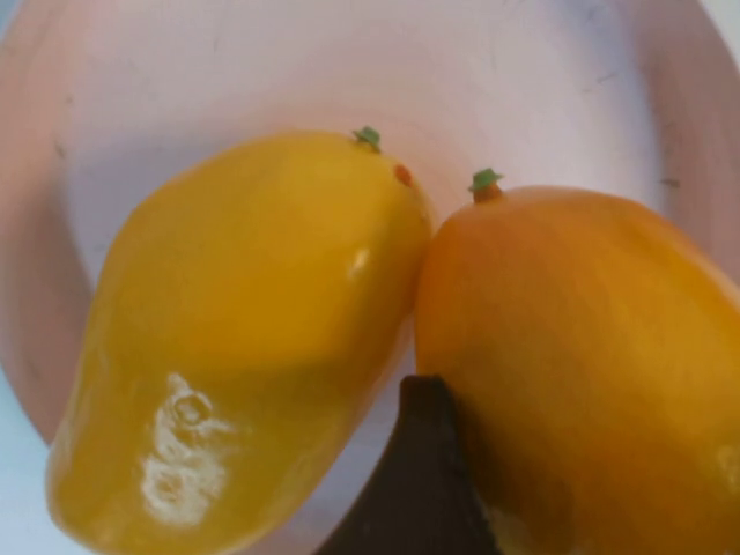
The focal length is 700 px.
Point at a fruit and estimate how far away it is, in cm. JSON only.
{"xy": [252, 303], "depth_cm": 12.3}
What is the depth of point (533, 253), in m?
0.10
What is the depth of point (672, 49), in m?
0.15
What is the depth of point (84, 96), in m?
0.17
